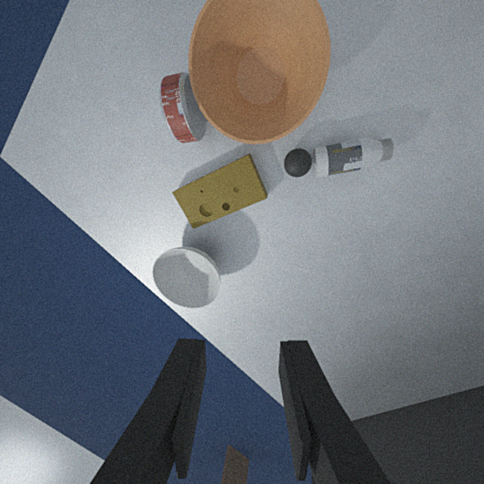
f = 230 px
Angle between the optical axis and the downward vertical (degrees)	28
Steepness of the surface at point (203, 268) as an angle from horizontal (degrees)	0
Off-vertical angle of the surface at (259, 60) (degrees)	90
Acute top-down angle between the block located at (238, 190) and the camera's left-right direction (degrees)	25
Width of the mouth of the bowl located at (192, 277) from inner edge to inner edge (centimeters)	13
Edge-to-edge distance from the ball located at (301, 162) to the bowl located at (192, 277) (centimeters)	20
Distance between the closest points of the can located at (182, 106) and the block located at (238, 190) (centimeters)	5
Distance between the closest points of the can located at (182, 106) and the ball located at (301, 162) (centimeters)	13
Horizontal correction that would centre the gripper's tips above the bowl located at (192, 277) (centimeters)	25
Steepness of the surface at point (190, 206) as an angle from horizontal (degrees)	0
